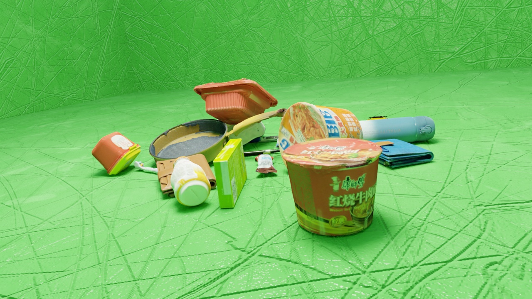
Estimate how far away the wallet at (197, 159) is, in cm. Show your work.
Opposite edges: (158, 180), (211, 170)
Real size ≈ 11.0 cm
Size in pixels = √((211 − 158)² + (180 − 170)²) = 54 px
Focal length ≈ 380 px
Distance from the camera = focal length × real size / size in pixels = 380 × 11.0 / 54 = 77.4 cm
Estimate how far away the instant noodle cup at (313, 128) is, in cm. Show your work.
Opposite edges: (277, 141), (361, 125)
Real size ≈ 16.8 cm
Size in pixels = √((361 − 277)² + (141 − 125)²) = 86 px
Distance from the camera = focal length × real size / size in pixels = 380 × 16.8 / 86 = 74.2 cm
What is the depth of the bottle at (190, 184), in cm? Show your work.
Opposite edges: (187, 157), (187, 206)
Real size ≈ 8.7 cm
Size in pixels = 206 − 157 = 49 px
Distance from the camera = focal length × real size / size in pixels = 380 × 8.7 / 49 = 67.5 cm
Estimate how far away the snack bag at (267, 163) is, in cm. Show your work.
Opposite edges: (255, 171), (277, 171)
Real size ≈ 4.6 cm
Size in pixels = 277 − 255 = 22 px
Distance from the camera = focal length × real size / size in pixels = 380 × 4.6 / 22 = 79.5 cm
